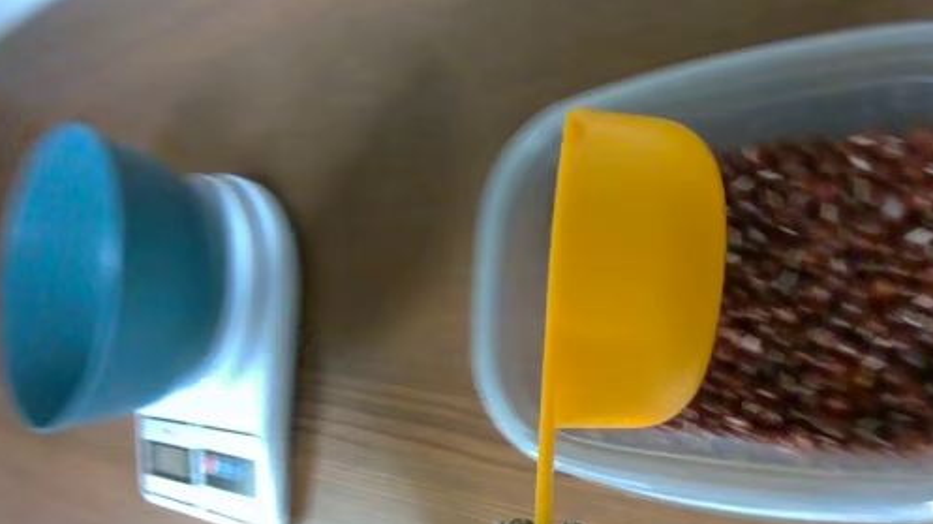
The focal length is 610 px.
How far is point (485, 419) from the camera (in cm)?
29.3
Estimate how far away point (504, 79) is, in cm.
30.5
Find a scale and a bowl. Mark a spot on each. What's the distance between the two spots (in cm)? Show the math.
Scale: pixel (213, 432), depth ~ 38.0 cm
Bowl: pixel (87, 215), depth ~ 38.5 cm
Difference across the image ~ 16.1 cm
Depth difference = 38.5 - 38.0 = 0.5 cm
Straight-line distance = sqrt(difference across the image**2 + depth difference**2) = sqrt(16.1**2 + 0.5**2) = 16.1 cm
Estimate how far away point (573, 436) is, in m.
0.193
